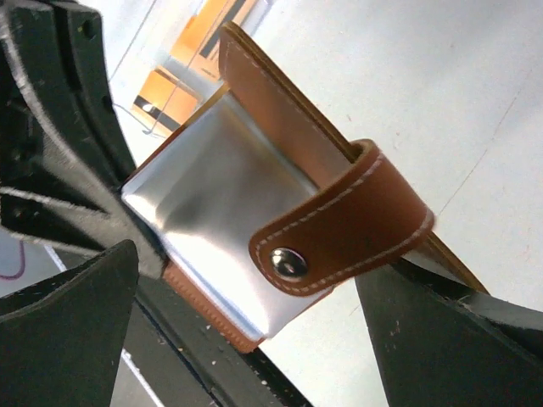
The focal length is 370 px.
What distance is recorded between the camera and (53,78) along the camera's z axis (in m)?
0.140

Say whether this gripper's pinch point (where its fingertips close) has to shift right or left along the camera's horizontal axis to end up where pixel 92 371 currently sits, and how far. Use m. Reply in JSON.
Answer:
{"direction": "left", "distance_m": 0.041}

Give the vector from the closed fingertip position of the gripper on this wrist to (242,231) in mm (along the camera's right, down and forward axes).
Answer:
(-2, -6, 7)

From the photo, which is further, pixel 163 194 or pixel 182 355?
pixel 182 355

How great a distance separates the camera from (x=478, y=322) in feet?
0.242

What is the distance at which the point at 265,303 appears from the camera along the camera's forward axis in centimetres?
16.6

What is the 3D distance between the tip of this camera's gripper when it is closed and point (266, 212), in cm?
1.7

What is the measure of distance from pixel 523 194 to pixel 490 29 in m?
0.146

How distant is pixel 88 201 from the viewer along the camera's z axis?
0.159m

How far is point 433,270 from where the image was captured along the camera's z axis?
116mm

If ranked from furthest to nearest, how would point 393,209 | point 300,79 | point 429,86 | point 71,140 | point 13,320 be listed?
point 300,79 > point 429,86 > point 71,140 > point 393,209 > point 13,320

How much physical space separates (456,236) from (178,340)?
0.313m

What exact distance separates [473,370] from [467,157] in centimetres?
29.2

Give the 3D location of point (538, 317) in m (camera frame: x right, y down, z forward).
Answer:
(0.053, 0.023, 0.076)

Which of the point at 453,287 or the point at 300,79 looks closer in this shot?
the point at 453,287

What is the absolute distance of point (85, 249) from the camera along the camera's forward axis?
166mm

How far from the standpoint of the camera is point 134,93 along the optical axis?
47.4 centimetres

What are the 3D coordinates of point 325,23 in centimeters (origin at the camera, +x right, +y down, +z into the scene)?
(5.5, -18.8, 38.5)

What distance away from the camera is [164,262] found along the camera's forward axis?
0.542 ft

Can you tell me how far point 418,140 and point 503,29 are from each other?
0.113 m

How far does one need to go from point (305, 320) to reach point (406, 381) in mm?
272

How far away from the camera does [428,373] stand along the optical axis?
9.2cm

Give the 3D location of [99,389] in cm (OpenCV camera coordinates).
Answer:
(-5.2, 5.7, 10.7)

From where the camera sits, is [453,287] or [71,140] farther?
[71,140]

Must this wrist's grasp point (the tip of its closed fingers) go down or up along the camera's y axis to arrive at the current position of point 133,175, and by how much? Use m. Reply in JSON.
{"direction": "up", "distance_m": 0.030}

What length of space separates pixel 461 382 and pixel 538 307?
0.923 ft

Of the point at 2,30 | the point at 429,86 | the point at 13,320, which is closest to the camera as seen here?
the point at 13,320
